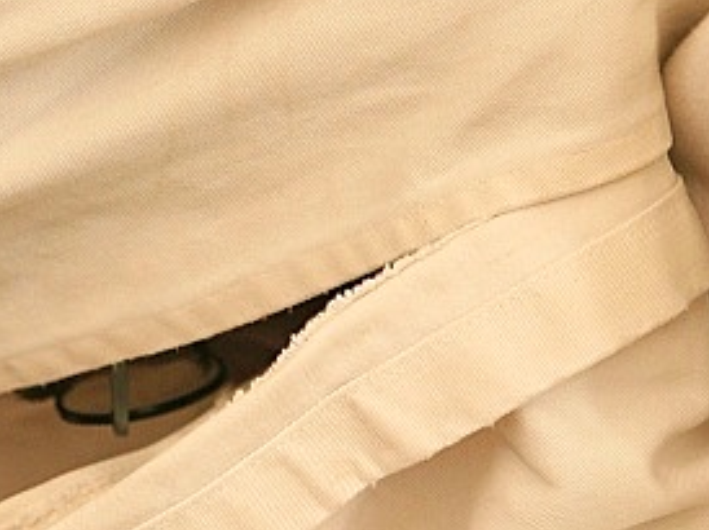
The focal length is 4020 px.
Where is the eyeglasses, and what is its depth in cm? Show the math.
Pixel: (135, 389)
Edge pixels: (21, 396), (226, 371)
Span in the image = sqrt((226 - 21)**2 + (396 - 371)**2) = 207 px
Real span ~ 5.2 cm
Distance = focal length * real span / span in the image = 4020 * 5.2 / 207 = 101.0 cm
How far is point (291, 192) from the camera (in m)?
0.944
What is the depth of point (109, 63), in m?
0.938
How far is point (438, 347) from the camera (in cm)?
91.9
